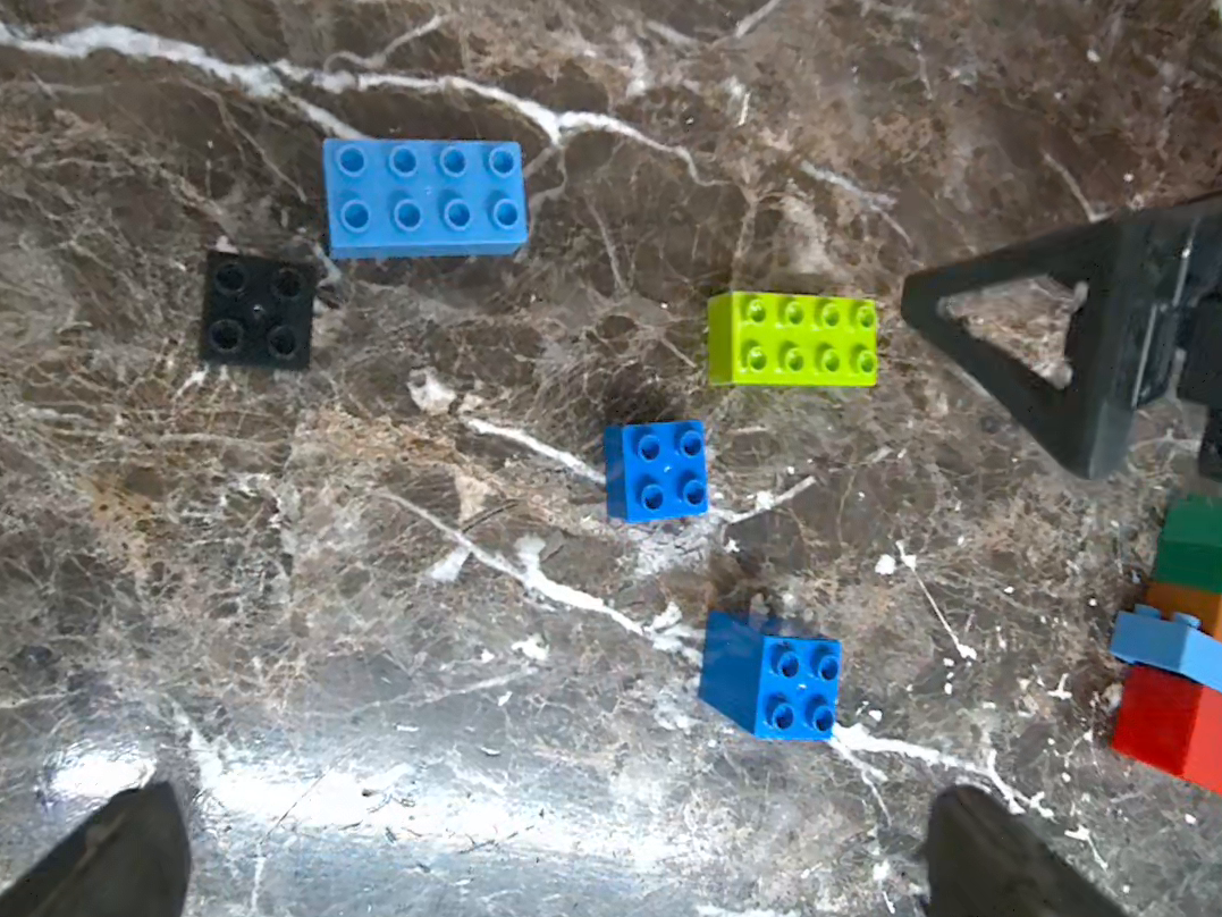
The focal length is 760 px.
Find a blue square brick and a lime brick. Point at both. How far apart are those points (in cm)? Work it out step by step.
Blue square brick: pixel (658, 456), depth: about 26.5 cm
Lime brick: pixel (778, 337), depth: about 28.4 cm
Gap across the image: about 6.2 cm
Depth gap = 28.4 - 26.5 = 1.9 cm
Straight-line distance = sqrt(gap across the image^2 + depth gap^2) = sqrt(6.2^2 + 1.9^2) = 6.5 cm
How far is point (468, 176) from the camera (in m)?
0.249
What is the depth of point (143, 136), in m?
0.238
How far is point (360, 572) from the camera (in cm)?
25.5
